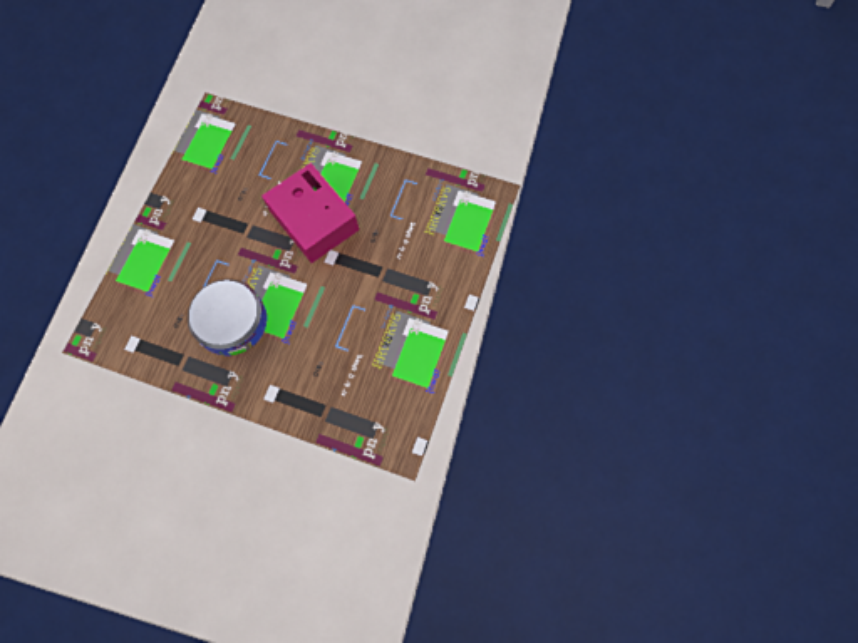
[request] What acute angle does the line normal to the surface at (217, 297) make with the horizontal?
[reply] 90°
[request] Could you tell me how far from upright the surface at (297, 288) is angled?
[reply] 90°
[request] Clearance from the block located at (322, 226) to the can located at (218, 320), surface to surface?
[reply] 7.4 centimeters
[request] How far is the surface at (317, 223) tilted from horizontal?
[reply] 0°
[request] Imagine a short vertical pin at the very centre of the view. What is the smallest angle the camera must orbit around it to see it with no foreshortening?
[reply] 71°
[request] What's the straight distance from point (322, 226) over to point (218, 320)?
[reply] 16.0 centimeters
